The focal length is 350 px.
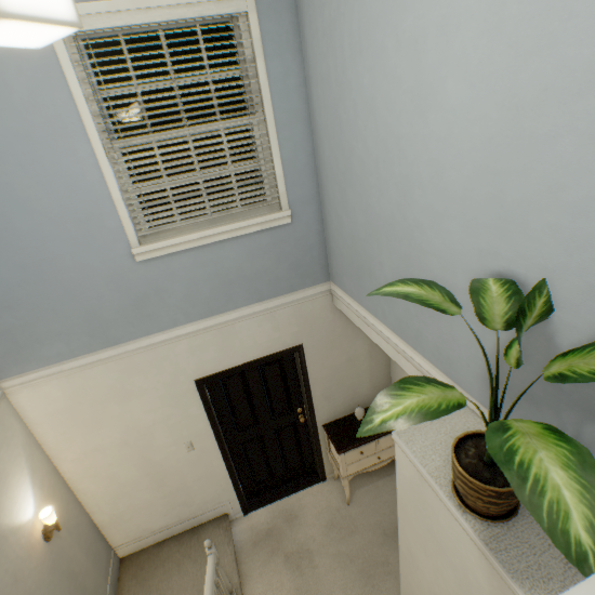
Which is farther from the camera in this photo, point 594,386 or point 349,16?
point 349,16

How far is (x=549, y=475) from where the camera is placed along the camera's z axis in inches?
33.3

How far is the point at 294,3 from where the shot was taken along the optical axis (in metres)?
2.40

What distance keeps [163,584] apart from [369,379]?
10.0 ft

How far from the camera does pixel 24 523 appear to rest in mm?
2535

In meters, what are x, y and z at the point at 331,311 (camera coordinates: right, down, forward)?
(0.34, 0.13, 3.53)

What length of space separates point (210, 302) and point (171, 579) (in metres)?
3.02

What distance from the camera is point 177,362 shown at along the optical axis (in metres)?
3.17

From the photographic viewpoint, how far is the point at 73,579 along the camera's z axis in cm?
292

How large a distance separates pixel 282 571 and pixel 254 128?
435 centimetres

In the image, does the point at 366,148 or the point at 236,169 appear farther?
the point at 236,169

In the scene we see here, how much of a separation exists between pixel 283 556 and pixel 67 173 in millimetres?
4230

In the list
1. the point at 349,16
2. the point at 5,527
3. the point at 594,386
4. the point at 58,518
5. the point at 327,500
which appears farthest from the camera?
the point at 327,500

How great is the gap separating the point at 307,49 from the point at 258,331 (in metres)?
2.31

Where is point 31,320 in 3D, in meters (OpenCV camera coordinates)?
(-2.05, 0.18, 2.60)

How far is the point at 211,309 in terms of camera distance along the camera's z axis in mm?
3079

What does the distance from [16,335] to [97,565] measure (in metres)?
2.47

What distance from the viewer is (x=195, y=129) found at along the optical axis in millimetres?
2510

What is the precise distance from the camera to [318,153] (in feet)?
9.13

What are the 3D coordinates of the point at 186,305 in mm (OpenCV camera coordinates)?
(-970, 67, 2983)

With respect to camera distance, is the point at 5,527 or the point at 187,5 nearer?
the point at 187,5

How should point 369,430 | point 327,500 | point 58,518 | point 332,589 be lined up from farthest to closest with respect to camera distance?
point 327,500 → point 332,589 → point 58,518 → point 369,430

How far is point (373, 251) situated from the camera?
241 cm
